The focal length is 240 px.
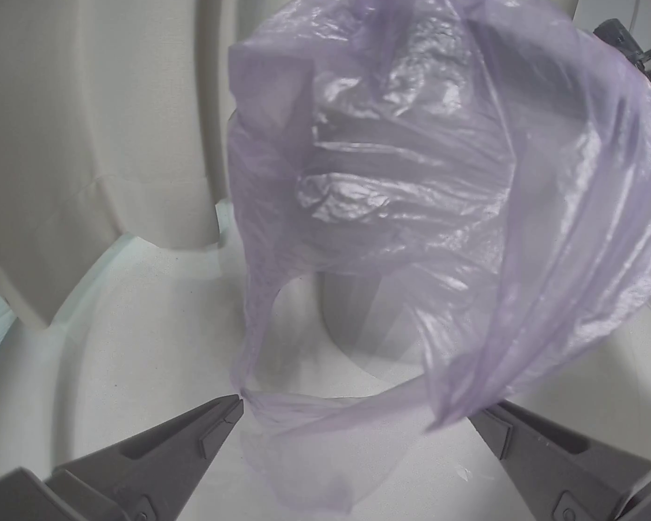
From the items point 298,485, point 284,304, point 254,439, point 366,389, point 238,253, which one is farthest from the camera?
point 238,253

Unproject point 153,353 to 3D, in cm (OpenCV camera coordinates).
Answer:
(-16.3, 8.4, 19.2)

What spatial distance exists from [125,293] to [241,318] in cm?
14.7

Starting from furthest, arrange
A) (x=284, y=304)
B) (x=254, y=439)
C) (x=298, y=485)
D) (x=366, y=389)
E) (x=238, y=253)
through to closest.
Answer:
1. (x=238, y=253)
2. (x=284, y=304)
3. (x=366, y=389)
4. (x=254, y=439)
5. (x=298, y=485)

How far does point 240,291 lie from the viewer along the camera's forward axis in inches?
10.20

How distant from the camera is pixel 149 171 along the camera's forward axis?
0.198 metres

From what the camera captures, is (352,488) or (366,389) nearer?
(352,488)

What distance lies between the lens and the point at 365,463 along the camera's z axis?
0.150 m

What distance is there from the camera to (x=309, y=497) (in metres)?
0.129

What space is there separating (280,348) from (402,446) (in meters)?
0.139

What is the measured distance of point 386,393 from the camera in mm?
193

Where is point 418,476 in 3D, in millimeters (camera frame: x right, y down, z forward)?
(72, 174, 142)

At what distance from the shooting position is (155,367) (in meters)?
0.183

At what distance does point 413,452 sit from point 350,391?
0.076m

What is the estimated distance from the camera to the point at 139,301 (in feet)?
0.752

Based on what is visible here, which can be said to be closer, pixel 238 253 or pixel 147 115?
pixel 147 115

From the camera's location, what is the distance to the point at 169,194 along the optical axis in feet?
0.706

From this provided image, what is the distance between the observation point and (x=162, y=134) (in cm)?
17.6

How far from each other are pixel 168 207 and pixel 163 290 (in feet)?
0.301

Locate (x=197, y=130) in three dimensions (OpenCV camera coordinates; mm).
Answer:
(-113, -114, 187)

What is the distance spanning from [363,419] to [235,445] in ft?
0.345

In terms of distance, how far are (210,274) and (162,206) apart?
93mm

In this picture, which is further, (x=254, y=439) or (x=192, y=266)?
(x=192, y=266)
